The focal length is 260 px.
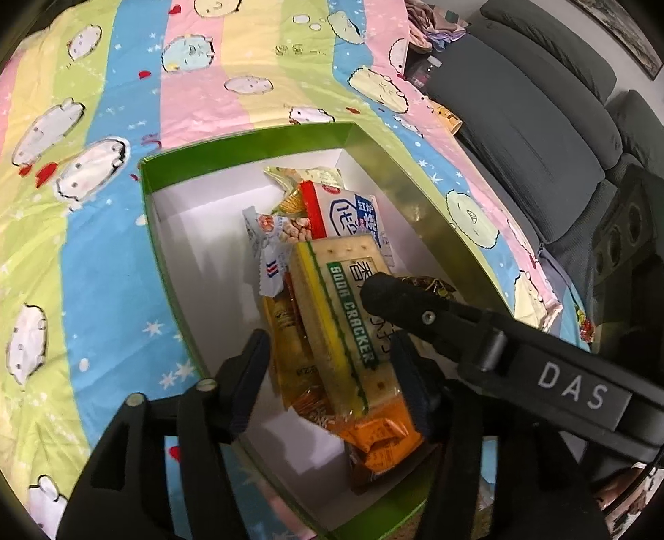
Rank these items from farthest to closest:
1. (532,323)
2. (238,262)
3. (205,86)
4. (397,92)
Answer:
(397,92), (532,323), (205,86), (238,262)

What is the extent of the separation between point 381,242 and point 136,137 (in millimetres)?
321

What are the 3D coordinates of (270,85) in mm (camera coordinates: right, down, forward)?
(-106, -318, 355)

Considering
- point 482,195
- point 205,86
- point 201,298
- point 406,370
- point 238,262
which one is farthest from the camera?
point 482,195

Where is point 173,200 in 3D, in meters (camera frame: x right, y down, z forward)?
(-0.135, -0.059, 0.186)

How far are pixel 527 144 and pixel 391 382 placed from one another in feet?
2.40

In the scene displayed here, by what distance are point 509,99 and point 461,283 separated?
688mm

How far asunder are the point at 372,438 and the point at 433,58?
824 millimetres

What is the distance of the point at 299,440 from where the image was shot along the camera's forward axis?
15.0 cm

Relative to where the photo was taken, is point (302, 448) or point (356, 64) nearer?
point (302, 448)

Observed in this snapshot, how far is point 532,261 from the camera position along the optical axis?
439mm

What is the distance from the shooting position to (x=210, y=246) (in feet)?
0.66

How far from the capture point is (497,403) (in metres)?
0.06

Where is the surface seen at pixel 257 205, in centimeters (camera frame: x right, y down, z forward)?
(-7.1, -6.1, 23.2)

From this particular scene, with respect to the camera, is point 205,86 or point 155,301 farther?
point 205,86

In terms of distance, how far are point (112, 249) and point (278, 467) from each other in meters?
0.22

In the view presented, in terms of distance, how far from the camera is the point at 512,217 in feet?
1.59

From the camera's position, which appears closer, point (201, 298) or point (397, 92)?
point (201, 298)

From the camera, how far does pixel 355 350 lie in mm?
125

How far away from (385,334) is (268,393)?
0.09 metres

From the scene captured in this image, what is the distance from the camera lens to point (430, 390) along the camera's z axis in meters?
0.07

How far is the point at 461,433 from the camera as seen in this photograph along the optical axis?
0.164 feet

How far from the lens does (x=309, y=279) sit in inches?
5.55
